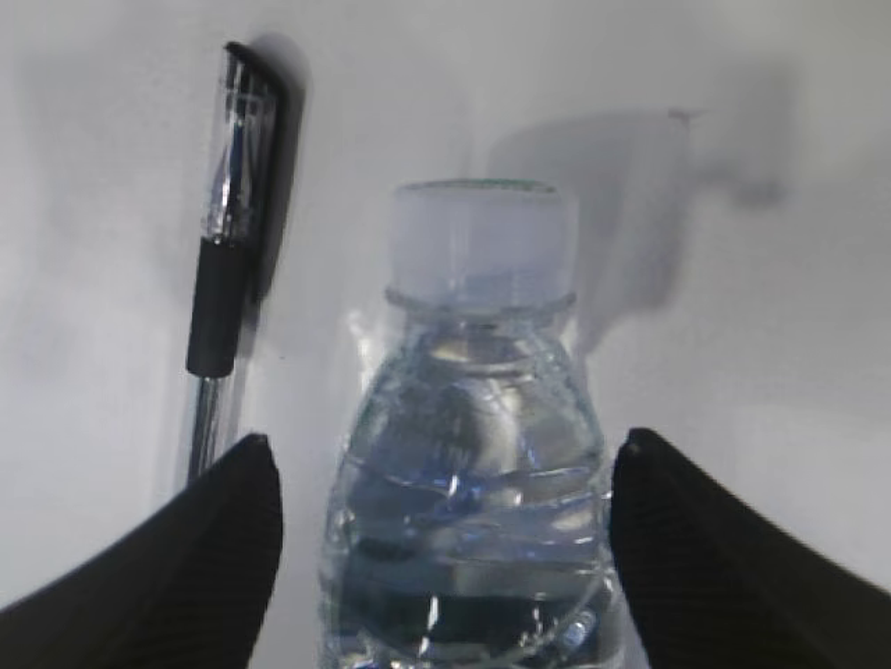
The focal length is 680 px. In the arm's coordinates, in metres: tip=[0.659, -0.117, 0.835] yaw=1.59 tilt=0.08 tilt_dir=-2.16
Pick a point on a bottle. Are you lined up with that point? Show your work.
Bottle: at (465, 554)
Going straight down, the gripper lands at: (447, 373)
Gap right in the picture ≈ 0.004 m
Gap up in the picture ≈ -0.032 m
Picture right, in the arm's axes = (cos(yaw), sin(yaw)) = (cos(1.59), sin(1.59)) = (-0.019, 1.000)
Picture up, in the arm's axes = (-sin(yaw), cos(yaw)) = (-1.000, -0.019)
Move = gap right * picture right + gap up * picture up = 0.004 * (-0.019, 1.000) + (-0.032) * (-1.000, -0.019) = (0.032, 0.005) m
Target = tip + move = (0.659, -0.117) + (0.032, 0.005) = (0.691, -0.112) m
Length of the move = sqrt(0.032^2 + 0.005^2) = 0.032 m
Lined up (within 0.02 m)? 0.032 >= 0.02, so no
